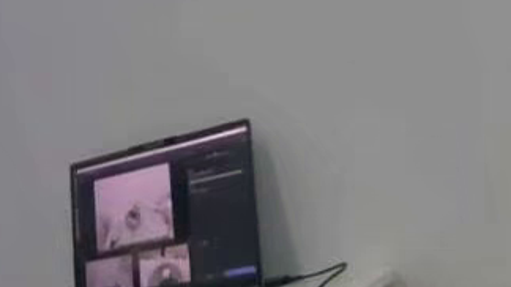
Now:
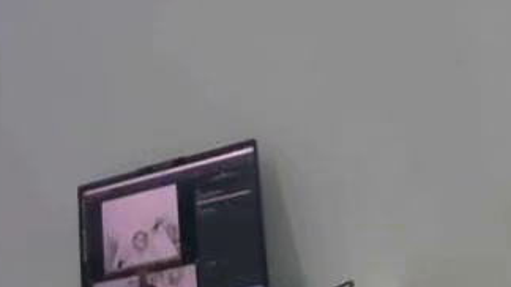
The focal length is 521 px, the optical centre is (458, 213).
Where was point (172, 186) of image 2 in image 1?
[164, 166]
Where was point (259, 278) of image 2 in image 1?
[251, 258]
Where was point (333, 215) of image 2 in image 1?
[327, 196]
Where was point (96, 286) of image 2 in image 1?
[89, 264]
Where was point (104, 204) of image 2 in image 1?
[96, 182]
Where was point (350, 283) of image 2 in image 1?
[343, 264]
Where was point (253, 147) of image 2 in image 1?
[246, 127]
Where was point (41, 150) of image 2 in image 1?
[32, 127]
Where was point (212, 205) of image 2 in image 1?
[204, 185]
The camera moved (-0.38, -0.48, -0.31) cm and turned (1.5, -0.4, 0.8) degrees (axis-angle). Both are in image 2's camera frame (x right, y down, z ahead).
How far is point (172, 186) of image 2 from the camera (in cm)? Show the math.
Same point in image 1: (164, 166)
Lens distortion: small
Corrected for the turn = (164, 166) rotated by (-1.5, 0.4, -0.8) degrees = (169, 184)
Parallax in x = 169 − 172 = -3 px, too small to triangulate
Depth ≈ 82.8 cm
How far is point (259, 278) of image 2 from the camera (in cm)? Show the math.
Same point in image 1: (251, 258)
Lens distortion: small
Corrected for the turn = (251, 258) rotated by (-1.5, 0.4, -0.8) degrees = (255, 274)
Parallax in x = 255 − 259 = -4 px, too small to triangulate
Depth ≈ 76.2 cm
